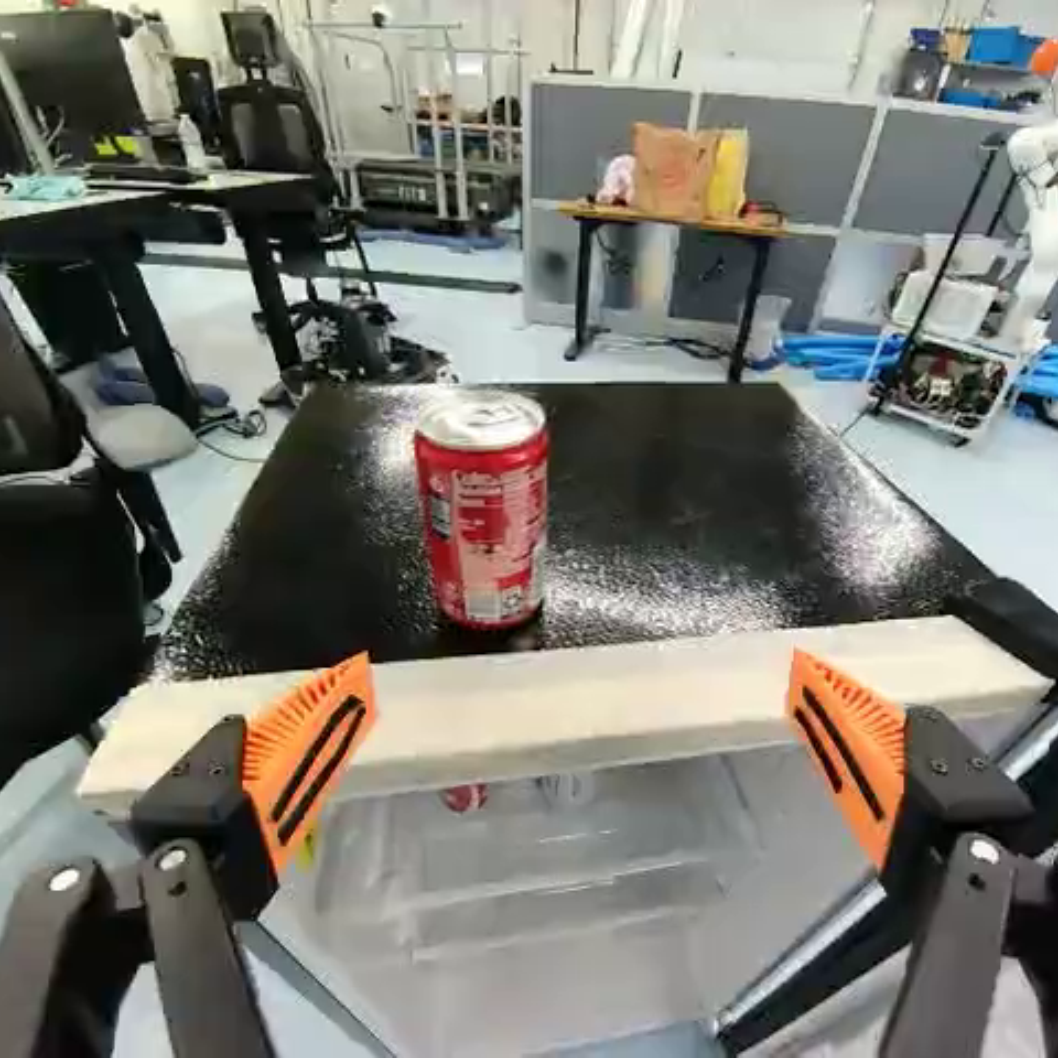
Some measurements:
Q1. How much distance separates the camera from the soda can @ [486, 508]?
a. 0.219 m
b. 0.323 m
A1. a

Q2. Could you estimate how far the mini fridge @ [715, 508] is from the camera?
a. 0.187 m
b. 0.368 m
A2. b

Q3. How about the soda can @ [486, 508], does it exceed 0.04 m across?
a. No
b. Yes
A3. b

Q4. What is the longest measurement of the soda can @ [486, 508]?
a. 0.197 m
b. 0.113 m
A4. b

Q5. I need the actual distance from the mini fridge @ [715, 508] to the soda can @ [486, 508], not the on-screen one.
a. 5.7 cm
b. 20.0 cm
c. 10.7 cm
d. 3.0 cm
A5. b

